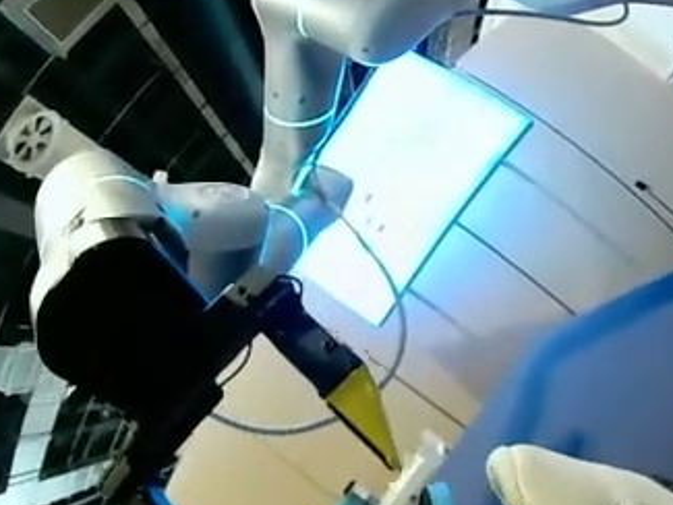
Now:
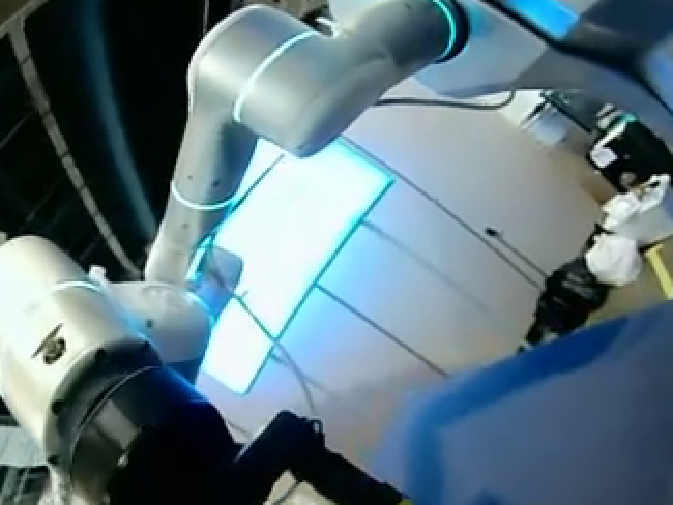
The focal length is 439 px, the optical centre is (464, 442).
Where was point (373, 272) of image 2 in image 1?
[516, 214]
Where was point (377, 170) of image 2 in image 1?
[516, 112]
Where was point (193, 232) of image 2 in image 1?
[292, 151]
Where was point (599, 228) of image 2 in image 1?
out of view
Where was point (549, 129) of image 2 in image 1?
out of view
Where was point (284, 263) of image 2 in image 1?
[420, 200]
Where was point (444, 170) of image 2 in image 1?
[590, 119]
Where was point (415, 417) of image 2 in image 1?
[535, 354]
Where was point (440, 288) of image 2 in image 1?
[587, 238]
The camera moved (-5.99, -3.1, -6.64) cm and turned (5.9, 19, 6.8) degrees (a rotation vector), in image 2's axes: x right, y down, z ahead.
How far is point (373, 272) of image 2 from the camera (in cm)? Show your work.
In image 1: (516, 214)
Lens distortion: too large to triangulate
Depth by eye ≈ 214.9 cm
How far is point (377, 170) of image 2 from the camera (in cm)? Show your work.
In image 1: (516, 112)
Lens distortion: too large to triangulate
Depth by eye ≈ 141.2 cm
